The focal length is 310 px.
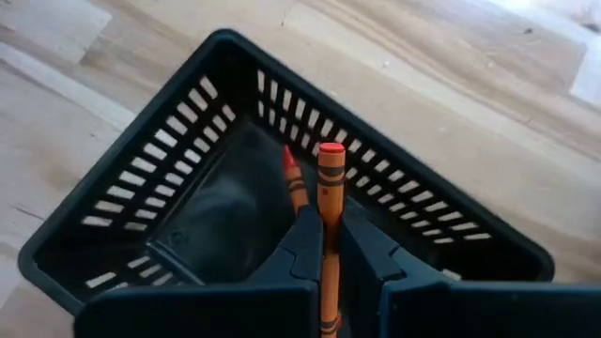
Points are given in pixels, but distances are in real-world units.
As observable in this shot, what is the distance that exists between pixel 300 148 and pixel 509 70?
0.135 metres

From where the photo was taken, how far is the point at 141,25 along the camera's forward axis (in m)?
0.175

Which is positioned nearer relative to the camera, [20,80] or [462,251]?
[462,251]

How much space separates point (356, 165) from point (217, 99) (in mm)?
69

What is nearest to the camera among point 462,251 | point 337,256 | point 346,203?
point 337,256

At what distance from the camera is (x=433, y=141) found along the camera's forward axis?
17.1cm

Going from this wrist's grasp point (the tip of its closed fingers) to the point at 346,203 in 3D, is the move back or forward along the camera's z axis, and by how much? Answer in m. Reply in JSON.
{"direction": "forward", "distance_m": 0.052}

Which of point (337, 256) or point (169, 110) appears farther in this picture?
point (169, 110)

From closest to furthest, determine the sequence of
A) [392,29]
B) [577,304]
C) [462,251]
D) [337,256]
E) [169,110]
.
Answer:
1. [577,304]
2. [337,256]
3. [169,110]
4. [462,251]
5. [392,29]

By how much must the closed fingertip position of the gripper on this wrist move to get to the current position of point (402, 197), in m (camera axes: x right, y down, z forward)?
(0.032, -0.006, 0.026)

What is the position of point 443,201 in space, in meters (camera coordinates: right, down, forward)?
(0.054, 0.013, 0.119)

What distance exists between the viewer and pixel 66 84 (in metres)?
0.168

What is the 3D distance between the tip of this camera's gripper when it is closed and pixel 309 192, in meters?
0.052

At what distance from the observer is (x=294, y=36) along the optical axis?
178 millimetres

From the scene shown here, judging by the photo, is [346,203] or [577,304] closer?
[577,304]

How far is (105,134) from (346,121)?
0.133 metres

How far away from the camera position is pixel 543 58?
183 millimetres

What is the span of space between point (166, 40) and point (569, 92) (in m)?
0.238

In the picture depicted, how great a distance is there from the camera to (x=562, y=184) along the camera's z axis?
0.559ft

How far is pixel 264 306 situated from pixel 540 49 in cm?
22.7

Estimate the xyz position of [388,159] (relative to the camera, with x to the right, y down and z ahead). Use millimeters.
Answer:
(32, -4, 119)

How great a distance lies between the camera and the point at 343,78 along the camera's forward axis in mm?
175

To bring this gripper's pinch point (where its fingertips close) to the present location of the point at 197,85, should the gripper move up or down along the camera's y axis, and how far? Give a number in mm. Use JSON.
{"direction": "up", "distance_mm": 51}

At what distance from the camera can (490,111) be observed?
176 mm

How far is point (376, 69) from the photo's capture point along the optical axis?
17.7 centimetres

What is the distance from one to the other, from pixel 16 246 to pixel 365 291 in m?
0.182

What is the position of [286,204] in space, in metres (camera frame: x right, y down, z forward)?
(-0.010, 0.019, 0.160)
